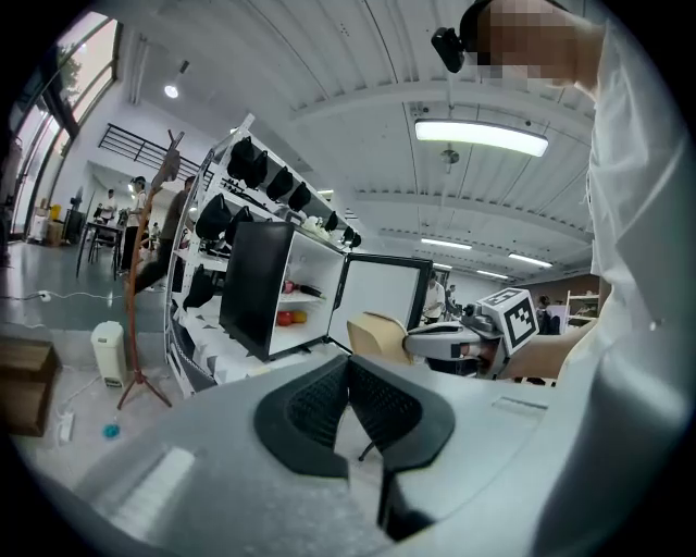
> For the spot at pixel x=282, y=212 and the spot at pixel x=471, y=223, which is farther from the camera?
the spot at pixel x=471, y=223
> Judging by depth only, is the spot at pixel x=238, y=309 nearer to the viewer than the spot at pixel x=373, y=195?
yes
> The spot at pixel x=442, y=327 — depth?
23 cm
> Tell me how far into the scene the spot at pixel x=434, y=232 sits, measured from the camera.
419 cm
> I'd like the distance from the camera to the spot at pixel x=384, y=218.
430 cm
